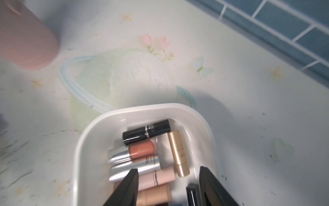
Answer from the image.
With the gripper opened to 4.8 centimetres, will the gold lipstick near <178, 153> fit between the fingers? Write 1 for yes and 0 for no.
1

